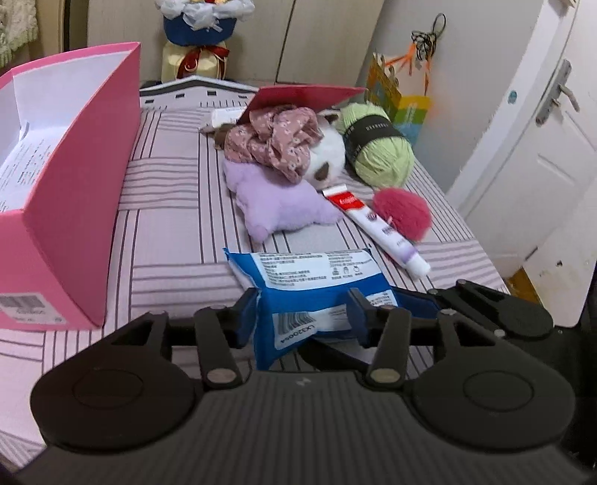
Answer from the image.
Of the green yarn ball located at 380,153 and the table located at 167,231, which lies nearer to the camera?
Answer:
The table
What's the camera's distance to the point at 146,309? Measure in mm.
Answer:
160mm
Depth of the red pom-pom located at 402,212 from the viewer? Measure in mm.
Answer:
257mm
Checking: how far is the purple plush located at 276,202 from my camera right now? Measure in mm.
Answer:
205mm
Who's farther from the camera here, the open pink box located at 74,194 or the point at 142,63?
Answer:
The point at 142,63
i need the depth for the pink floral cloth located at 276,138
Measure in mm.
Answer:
187mm
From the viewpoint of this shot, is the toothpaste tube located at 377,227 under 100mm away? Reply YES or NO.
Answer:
NO
